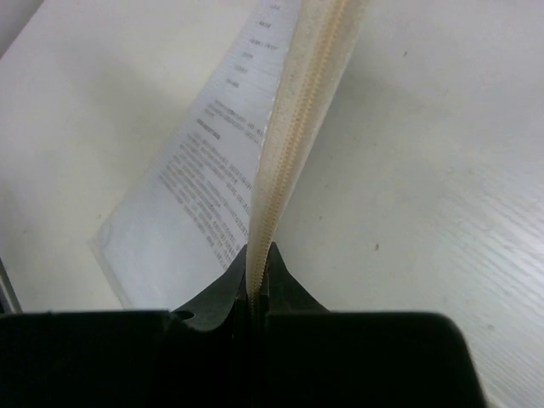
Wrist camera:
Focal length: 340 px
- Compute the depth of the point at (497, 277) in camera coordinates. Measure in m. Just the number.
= 0.167
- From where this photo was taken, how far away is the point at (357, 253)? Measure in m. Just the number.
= 0.197
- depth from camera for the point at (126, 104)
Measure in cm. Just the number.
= 30.8
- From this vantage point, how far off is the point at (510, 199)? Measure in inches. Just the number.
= 6.8
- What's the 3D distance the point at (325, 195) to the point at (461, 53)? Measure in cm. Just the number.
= 11.8
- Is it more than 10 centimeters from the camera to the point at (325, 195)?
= yes
